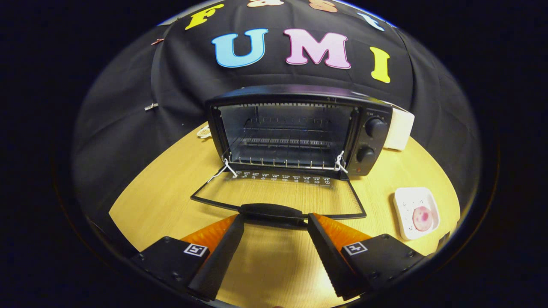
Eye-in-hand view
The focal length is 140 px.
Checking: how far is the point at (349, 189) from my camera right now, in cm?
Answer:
~26.7 cm
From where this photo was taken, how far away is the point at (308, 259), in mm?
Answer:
~154 mm
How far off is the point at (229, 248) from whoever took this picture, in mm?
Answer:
~87 mm
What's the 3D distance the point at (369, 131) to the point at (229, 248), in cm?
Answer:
~27.4 cm
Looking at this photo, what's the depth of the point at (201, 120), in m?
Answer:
~0.788 m
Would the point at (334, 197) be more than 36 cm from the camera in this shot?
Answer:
No
